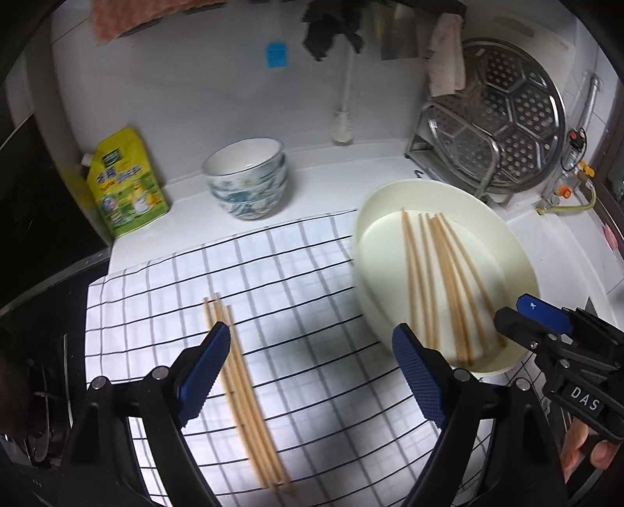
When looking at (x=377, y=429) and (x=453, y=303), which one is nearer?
(x=377, y=429)

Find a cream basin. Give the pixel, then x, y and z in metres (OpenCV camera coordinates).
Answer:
[449, 187], at (0.221, -0.119, 0.325)

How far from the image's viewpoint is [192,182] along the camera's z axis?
1.247ft

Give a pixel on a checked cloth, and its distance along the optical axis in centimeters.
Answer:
(312, 273), 31.5 centimeters

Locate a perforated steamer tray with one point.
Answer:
(503, 113)

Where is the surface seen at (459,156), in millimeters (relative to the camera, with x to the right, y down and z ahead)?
(299, -212, 381)

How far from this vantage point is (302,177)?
1.438ft

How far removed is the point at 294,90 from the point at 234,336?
0.386 metres

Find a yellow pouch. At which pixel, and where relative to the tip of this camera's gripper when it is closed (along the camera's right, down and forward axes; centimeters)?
(125,183), offset (-31.6, -16.7, 16.8)

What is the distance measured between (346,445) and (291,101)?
0.495 m

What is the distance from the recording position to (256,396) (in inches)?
8.75

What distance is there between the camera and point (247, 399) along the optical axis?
0.218 meters

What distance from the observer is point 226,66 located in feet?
0.831

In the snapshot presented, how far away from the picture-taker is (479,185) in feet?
1.159

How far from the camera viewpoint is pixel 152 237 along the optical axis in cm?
34.2

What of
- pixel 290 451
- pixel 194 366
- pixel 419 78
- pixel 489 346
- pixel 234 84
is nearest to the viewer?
pixel 194 366

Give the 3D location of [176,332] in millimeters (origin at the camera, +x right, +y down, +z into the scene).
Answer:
(-167, 88, 254)

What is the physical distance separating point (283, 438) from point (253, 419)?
0.125 ft

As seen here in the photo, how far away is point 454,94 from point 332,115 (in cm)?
26.2

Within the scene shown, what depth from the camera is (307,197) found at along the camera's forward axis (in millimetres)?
405

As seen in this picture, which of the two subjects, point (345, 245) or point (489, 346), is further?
point (345, 245)
